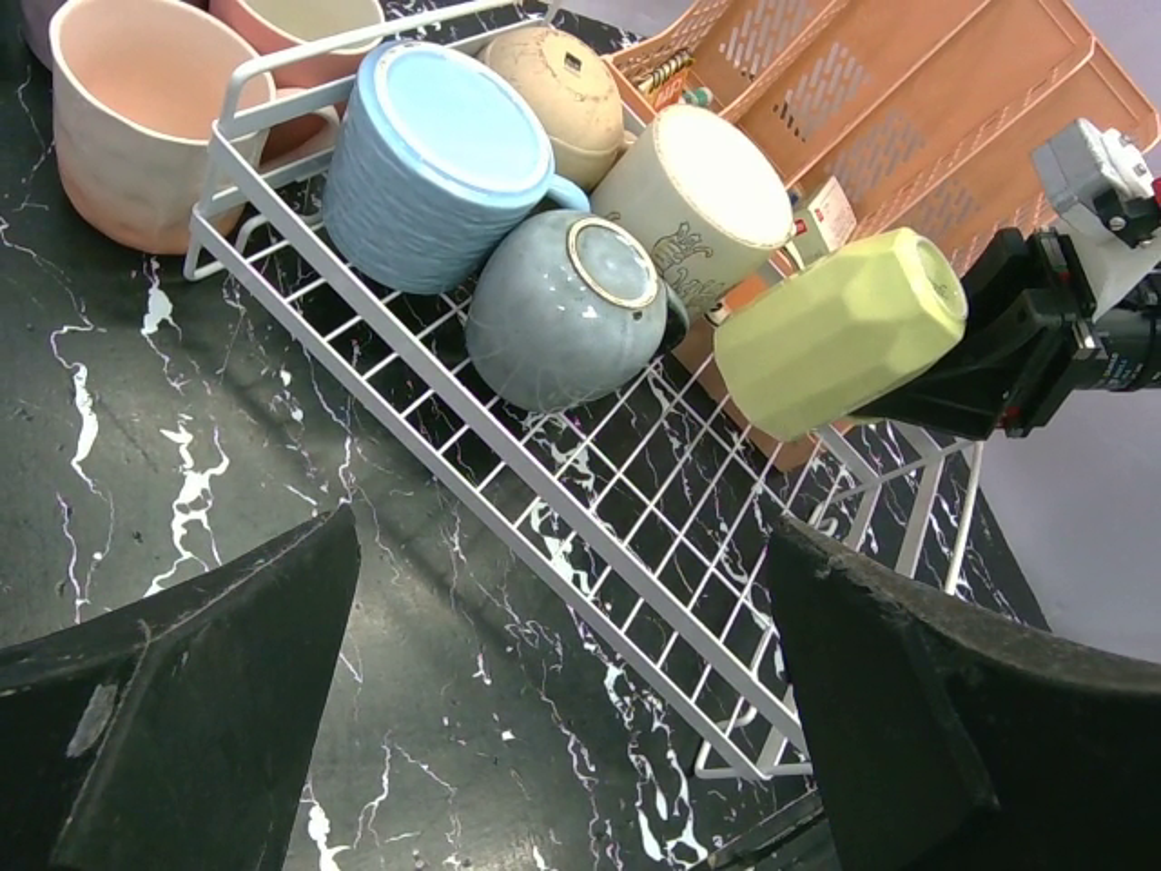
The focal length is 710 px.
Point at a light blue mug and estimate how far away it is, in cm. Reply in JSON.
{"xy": [441, 164], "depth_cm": 31.4}
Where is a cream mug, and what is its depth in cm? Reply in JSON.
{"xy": [142, 68], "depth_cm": 33.7}
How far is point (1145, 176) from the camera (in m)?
0.293
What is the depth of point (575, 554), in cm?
42.7
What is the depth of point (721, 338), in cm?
40.5
